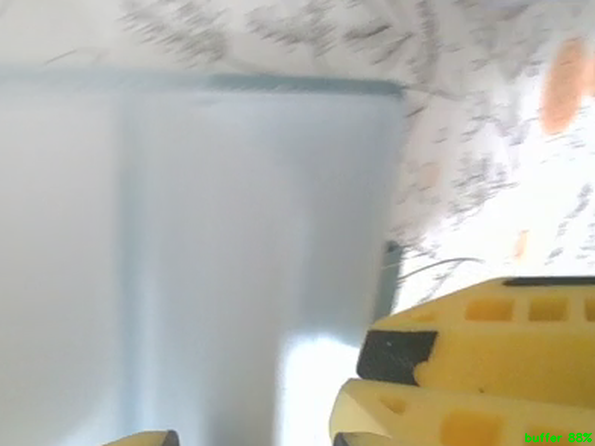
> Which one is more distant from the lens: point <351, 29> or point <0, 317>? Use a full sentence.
Of point <351, 29> and point <0, 317>, the one with the larger depth is point <351, 29>.
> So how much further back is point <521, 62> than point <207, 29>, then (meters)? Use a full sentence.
The depth of point <521, 62> exceeds that of point <207, 29> by 0.100 meters.
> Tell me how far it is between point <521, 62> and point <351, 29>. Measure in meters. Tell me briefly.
Straight-line distance, point <521, 62> to point <351, 29>: 0.096 meters.
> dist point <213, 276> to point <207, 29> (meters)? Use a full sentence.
The vector from point <213, 276> to point <207, 29> has a length of 0.054 meters.
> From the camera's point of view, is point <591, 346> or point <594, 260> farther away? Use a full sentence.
Out of point <594, 260> and point <591, 346>, the one further from the camera is point <594, 260>.
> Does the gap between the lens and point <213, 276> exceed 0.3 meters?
No
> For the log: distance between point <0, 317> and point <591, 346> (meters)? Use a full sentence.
The segment joining point <0, 317> and point <591, 346> has a length of 0.112 meters.
